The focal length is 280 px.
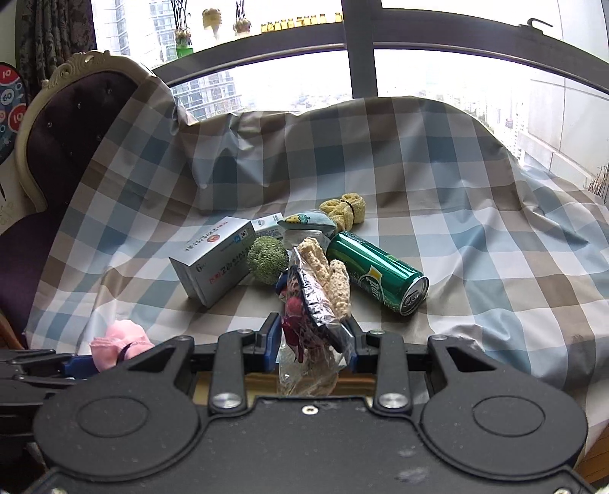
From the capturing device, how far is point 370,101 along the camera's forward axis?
0.571m

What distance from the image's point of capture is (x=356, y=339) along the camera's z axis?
0.100 metres

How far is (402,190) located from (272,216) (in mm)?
265

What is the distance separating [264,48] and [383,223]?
2.048 ft

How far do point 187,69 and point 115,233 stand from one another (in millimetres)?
570

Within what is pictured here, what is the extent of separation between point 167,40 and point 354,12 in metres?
0.623

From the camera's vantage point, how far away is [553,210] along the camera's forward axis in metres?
0.419

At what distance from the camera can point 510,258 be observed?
1.212 ft

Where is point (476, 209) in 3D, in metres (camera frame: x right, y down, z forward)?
(0.317, -0.078, 0.479)

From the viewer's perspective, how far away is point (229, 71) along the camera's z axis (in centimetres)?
76.6

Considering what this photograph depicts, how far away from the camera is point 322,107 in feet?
1.932

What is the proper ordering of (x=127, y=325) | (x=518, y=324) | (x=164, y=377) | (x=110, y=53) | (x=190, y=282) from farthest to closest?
(x=110, y=53) > (x=190, y=282) > (x=518, y=324) > (x=127, y=325) > (x=164, y=377)

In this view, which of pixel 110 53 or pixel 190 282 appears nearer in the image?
pixel 190 282

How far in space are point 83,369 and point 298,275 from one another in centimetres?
19.8

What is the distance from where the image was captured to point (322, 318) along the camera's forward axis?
109 mm

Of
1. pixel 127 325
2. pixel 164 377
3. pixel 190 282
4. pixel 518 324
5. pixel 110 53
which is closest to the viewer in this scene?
pixel 164 377

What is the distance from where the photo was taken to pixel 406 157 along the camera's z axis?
553mm

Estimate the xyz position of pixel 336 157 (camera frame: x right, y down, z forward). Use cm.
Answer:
(5.4, -20.3, 60.0)

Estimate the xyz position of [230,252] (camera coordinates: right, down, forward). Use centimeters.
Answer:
(-11.5, 0.3, 39.2)

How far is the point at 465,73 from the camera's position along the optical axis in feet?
2.182

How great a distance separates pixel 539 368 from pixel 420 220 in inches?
13.29

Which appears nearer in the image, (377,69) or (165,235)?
(165,235)
